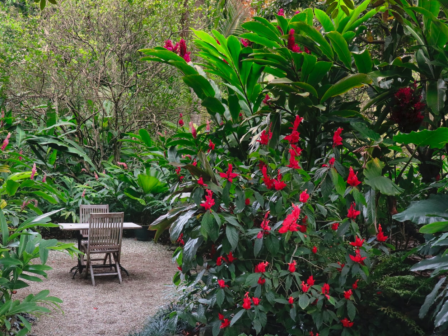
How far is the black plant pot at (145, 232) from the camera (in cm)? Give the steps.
Opposite edges: (134, 232), (155, 232)
Real size ≈ 38.6 cm
Size in the image = 155 - 134 = 21 px
Focal length ≈ 400 px
Distance = focal length * real size / size in the image = 400 * 38.6 / 21 = 735.2 cm
